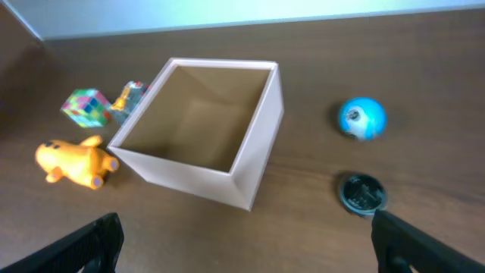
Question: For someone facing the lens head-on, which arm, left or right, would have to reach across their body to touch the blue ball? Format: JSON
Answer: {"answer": "right"}

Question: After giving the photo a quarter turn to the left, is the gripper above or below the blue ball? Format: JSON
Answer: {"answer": "below"}

